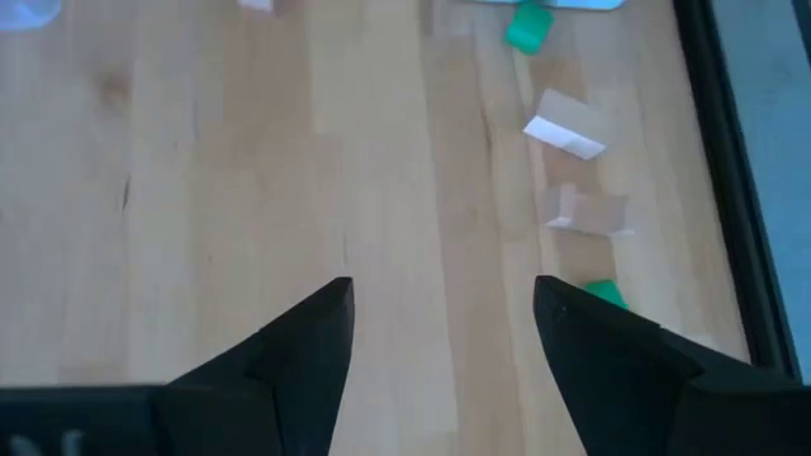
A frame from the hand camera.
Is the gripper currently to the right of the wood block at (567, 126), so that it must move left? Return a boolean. False
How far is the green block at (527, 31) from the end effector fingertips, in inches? Approximately 12.5 inches.
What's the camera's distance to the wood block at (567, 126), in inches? 12.6 inches from the camera.
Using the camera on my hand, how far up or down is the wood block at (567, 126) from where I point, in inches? About 0.6 inches up.
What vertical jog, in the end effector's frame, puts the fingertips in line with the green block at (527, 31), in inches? Shift 3.5 inches up.
